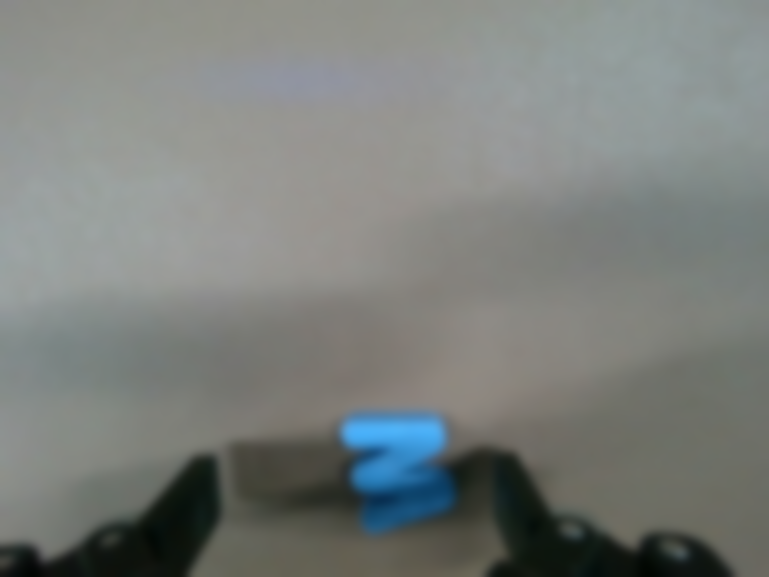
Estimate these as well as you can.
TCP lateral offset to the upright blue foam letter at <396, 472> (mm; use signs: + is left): -14
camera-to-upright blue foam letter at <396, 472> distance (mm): 145
